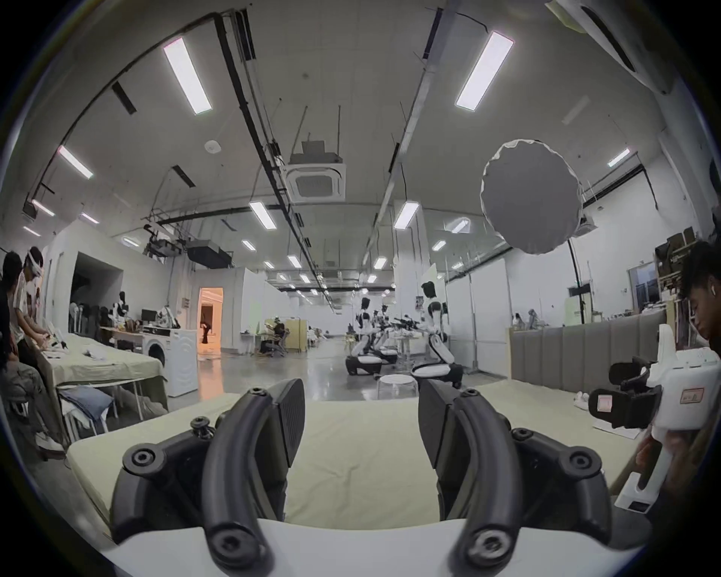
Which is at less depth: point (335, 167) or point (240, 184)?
point (335, 167)
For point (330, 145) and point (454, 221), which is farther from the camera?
point (454, 221)
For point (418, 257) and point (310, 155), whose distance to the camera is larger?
point (418, 257)
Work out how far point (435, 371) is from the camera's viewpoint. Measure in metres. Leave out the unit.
2.57
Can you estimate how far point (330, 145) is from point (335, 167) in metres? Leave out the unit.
2.36
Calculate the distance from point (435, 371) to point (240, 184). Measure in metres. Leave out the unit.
6.89
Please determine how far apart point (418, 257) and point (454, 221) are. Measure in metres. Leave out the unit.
2.84
